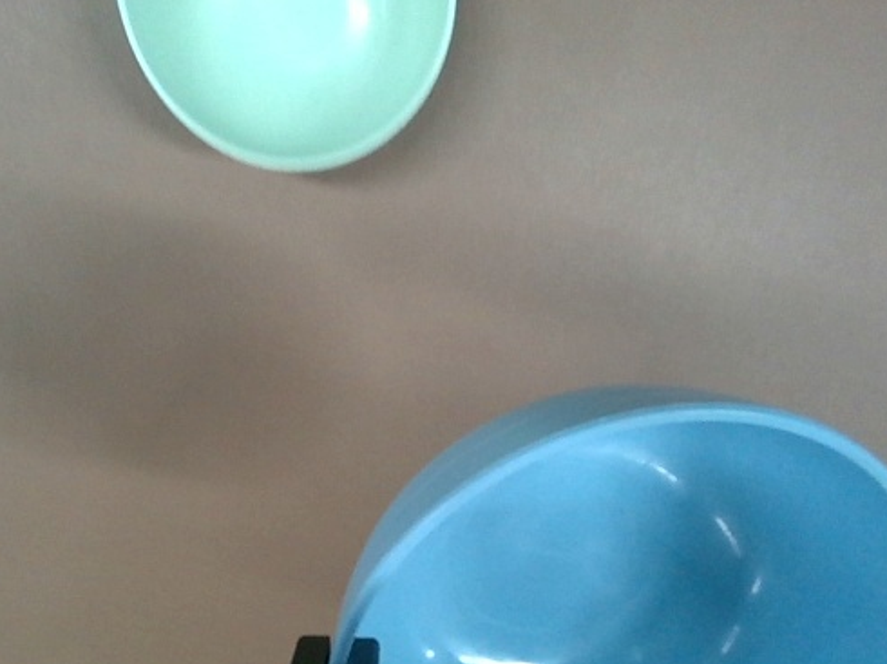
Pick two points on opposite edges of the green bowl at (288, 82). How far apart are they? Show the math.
True size ≈ 11.7 cm
Opposite edges: (152, 84), (433, 84)
Apparent size = 433 - 152 = 281 px
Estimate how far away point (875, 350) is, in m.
0.430
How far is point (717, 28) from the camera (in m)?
0.349
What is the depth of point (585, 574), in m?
0.194
